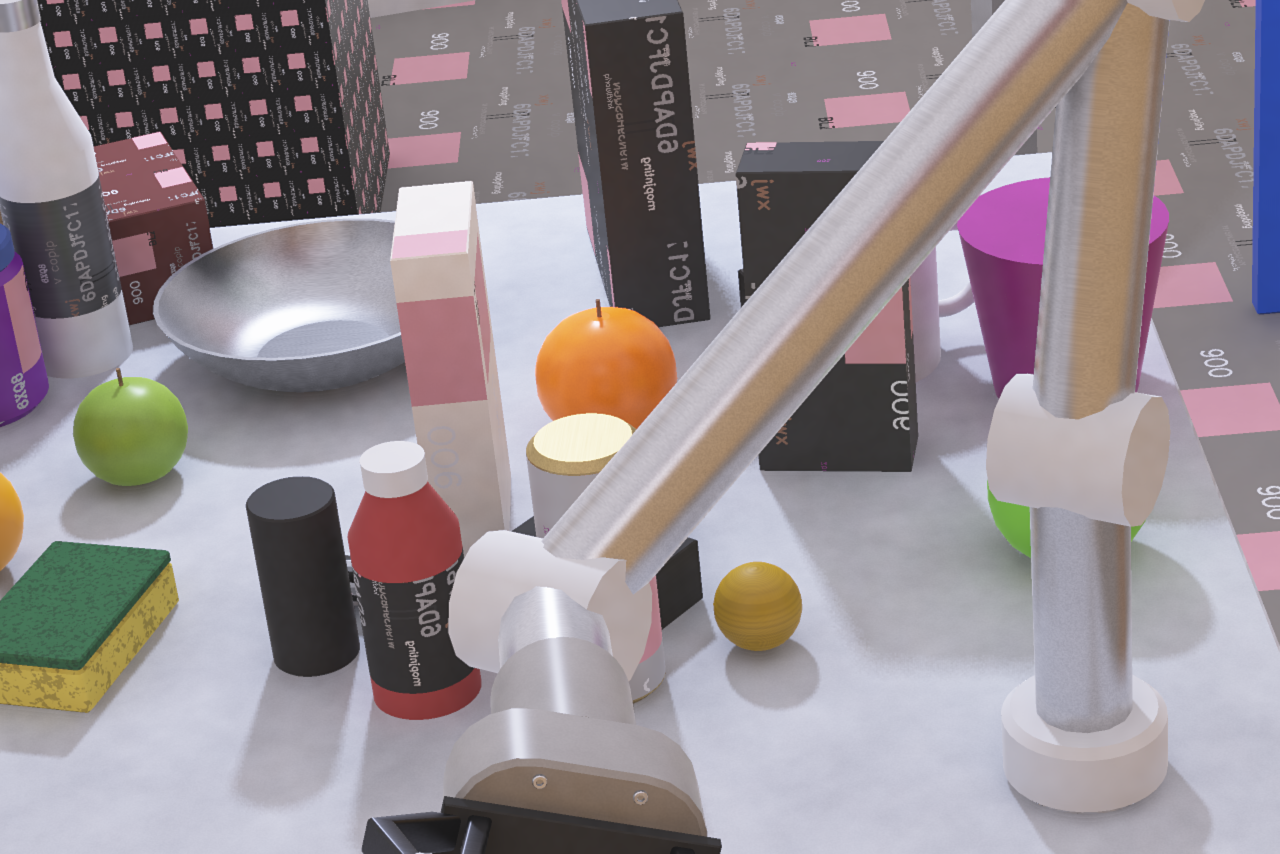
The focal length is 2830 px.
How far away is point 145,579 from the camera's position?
4.645ft

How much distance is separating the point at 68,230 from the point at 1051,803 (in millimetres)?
719

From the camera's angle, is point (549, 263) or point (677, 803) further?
point (549, 263)

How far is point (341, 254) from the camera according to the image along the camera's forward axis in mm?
1743

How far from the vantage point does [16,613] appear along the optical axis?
1.398 meters

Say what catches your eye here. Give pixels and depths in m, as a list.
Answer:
- bowl (290, 306): 1.730 m
- ball (757, 606): 1.338 m

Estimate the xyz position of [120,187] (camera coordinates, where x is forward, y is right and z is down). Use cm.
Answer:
(175.9, -32.3, -14.9)

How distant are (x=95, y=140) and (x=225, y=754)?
256.6 centimetres

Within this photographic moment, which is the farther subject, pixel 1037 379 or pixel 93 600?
pixel 93 600

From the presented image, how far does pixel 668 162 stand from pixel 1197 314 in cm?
208.1

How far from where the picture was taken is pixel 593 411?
152.2cm

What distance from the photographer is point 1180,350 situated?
3.512 m

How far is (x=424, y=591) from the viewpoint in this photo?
4.287ft

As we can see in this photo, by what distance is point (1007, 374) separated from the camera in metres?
1.537

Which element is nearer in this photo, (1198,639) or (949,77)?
(949,77)

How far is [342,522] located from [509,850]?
597 millimetres

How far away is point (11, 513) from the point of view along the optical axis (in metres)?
1.470

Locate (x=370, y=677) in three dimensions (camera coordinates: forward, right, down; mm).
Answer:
(1350, -129, 119)
